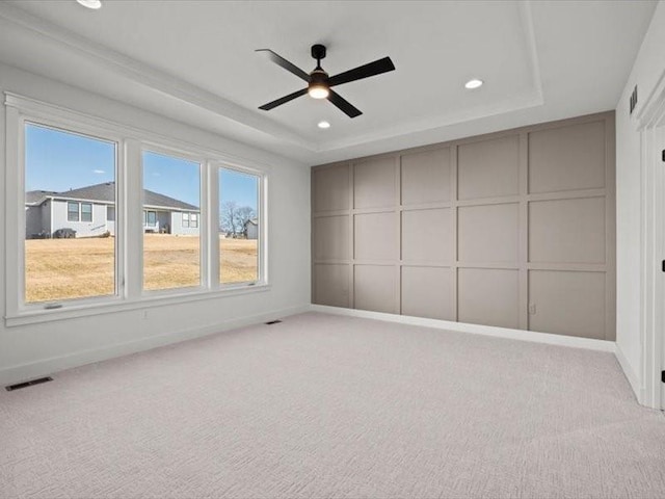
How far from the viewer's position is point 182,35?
288 cm

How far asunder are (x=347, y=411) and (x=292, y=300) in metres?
3.83

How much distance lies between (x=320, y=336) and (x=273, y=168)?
9.50 feet

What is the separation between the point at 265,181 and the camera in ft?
19.0

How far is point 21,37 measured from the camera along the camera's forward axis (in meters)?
2.64

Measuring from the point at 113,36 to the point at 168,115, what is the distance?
53.4 inches

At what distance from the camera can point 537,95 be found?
149 inches

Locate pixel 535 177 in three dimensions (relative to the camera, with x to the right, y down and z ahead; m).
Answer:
(2.60, -0.92, 4.47)

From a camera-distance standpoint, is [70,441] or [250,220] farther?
[250,220]

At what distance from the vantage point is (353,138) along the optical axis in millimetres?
5383

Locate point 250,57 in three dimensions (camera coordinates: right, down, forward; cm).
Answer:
(-75, -176, 321)

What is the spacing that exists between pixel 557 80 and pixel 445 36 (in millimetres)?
1300

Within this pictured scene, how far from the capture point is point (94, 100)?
362 centimetres

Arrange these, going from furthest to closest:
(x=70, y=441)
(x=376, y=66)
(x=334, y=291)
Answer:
1. (x=334, y=291)
2. (x=376, y=66)
3. (x=70, y=441)

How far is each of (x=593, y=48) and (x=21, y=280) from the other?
531 cm

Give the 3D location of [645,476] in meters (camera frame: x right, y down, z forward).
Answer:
(1.63, 1.18, 1.82)

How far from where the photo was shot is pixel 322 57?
3.04m

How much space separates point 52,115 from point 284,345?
3.36 metres

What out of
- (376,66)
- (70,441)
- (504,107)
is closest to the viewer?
(70,441)

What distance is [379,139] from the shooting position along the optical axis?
202 inches

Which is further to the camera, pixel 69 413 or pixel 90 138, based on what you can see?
pixel 90 138

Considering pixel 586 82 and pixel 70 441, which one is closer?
pixel 70 441

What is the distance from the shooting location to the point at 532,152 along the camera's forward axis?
14.7 feet
